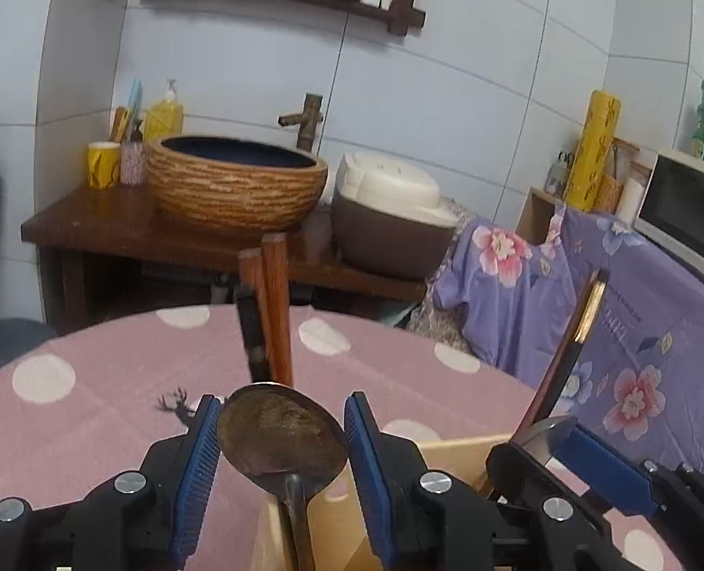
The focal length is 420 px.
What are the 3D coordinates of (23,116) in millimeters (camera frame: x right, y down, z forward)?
(-604, -334, 558)

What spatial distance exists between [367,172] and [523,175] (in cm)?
77.9

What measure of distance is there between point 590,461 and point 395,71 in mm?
1110

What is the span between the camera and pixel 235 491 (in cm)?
29.2

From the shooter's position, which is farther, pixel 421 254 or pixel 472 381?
pixel 421 254

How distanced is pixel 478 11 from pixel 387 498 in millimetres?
1290

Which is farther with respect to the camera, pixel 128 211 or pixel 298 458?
pixel 128 211

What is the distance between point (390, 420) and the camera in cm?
42.1

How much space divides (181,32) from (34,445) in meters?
1.037

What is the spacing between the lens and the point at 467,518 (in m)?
0.067

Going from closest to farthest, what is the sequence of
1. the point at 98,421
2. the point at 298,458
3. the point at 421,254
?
the point at 298,458
the point at 98,421
the point at 421,254

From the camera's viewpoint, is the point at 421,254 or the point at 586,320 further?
the point at 421,254

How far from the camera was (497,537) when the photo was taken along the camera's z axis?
65 mm

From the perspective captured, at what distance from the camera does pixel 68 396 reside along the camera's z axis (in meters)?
0.312

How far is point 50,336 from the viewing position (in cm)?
71.2

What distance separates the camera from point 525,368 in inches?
31.82

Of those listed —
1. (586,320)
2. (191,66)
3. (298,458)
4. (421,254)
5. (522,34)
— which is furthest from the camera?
(522,34)

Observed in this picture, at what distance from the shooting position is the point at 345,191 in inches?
28.52

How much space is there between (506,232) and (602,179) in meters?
0.510

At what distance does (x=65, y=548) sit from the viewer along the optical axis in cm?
5.2

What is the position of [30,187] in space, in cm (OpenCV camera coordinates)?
(-62.0, -20.3, 62.1)

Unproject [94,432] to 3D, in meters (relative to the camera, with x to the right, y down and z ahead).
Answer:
(-0.217, 0.127, 0.291)

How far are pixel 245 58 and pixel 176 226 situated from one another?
53.3 centimetres
